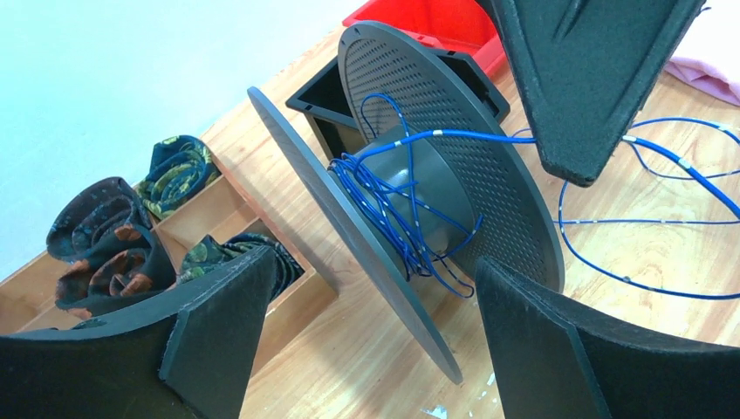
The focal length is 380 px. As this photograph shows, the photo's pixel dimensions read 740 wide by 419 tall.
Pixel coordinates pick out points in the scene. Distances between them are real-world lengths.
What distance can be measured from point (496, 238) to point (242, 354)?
0.13 metres

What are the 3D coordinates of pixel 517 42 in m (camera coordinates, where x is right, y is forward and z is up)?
(0.036, 0.097, 0.044)

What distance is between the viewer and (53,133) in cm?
42.5

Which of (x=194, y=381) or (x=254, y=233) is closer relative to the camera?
(x=194, y=381)

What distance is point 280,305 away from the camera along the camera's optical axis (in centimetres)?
27.9

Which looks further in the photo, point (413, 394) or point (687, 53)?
point (687, 53)

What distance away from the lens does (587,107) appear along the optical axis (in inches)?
3.43

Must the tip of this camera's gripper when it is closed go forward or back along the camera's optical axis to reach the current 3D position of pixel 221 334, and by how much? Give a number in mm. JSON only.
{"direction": "back", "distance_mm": 48}

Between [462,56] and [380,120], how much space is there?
153mm

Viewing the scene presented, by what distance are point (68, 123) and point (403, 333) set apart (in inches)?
17.64

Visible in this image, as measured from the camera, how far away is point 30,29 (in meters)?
0.38

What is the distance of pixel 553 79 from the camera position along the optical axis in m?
0.09

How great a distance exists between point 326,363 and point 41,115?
41.8 centimetres

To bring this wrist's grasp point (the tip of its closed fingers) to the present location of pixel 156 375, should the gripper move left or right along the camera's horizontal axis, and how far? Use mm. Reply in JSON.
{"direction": "left", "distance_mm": 42}

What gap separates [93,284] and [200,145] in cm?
16.6

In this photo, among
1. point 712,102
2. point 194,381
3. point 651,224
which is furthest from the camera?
point 712,102

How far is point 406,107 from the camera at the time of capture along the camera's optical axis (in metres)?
0.20

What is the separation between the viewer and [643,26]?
0.282 feet

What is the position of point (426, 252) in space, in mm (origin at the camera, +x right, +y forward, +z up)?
(25, 188, -20)

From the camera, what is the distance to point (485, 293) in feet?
0.45

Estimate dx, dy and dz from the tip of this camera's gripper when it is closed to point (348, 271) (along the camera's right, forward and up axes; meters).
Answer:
(-0.024, 0.185, -0.032)

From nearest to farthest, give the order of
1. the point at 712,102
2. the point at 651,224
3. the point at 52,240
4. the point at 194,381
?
the point at 194,381
the point at 651,224
the point at 712,102
the point at 52,240

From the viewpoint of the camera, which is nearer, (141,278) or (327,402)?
(327,402)

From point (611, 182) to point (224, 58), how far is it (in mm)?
495

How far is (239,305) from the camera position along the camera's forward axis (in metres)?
0.11

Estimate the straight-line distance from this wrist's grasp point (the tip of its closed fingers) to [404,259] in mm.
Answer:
34

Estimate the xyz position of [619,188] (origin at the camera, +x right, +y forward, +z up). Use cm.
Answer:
(20.0, 30.7, 2.1)
